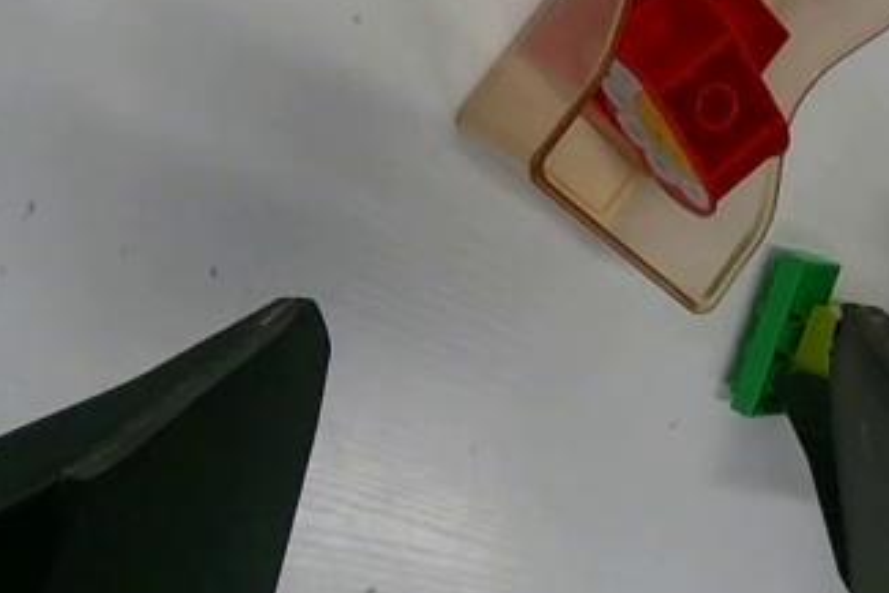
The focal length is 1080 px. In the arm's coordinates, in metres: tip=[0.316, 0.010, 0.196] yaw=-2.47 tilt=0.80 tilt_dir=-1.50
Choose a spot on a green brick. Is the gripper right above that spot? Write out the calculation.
Green brick: pixel (802, 280)
Spot straight below the gripper: (253, 125)
Error right in the picture ≈ 0.193 m
Error up in the picture ≈ -0.072 m
Picture right, in the arm's axes = (cos(yaw), sin(yaw)) = (cos(-2.47), sin(-2.47)) = (-0.783, -0.622)
Picture up, in the arm's axes = (-sin(yaw), cos(yaw)) = (0.622, -0.783)
Move = error right * picture right + error up * picture up = 0.193 * (-0.783, -0.622) + (-0.072) * (0.622, -0.783) = (-0.196, -0.064) m
Target = tip + move = (0.316, 0.010) + (-0.196, -0.064) = (0.120, -0.054) m
Distance to move = sqrt((-0.196)^2 + (-0.064)^2) = 0.206 m
Lined up (within 0.02 m)? 0.206 >= 0.02, so no
